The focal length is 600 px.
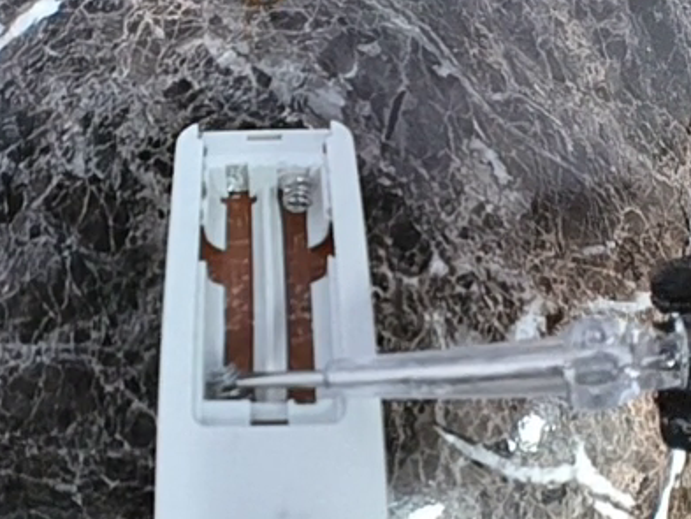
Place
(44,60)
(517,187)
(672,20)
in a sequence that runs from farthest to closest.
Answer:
1. (672,20)
2. (517,187)
3. (44,60)

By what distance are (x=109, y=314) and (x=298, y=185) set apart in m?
0.05

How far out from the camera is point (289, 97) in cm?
15.5

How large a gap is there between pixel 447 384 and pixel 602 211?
120mm

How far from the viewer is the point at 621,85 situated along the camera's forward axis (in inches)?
7.73

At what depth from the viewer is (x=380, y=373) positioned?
0.293 feet

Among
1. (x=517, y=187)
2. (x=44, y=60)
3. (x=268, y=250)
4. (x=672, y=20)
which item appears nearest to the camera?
(x=268, y=250)

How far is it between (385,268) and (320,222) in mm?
42

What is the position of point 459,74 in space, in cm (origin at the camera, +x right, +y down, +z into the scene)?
(3.5, -5.5, 17.4)

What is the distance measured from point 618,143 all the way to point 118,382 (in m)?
0.17

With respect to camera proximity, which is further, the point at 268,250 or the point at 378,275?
the point at 378,275

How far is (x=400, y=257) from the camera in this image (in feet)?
0.50

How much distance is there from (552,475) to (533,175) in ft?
0.28

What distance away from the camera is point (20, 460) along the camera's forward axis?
0.375ft

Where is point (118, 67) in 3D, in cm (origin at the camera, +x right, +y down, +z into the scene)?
(-5.8, -5.1, 14.4)

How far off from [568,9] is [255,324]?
0.558ft

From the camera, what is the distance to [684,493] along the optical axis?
0.536 feet

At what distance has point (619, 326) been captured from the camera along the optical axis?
7.2cm

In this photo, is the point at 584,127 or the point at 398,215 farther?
the point at 584,127

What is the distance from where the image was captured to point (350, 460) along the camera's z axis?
87 mm

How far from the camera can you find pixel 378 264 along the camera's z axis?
0.15 meters

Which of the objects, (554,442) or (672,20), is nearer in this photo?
(554,442)

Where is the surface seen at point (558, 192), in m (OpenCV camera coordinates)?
(0.064, -0.020, 0.174)
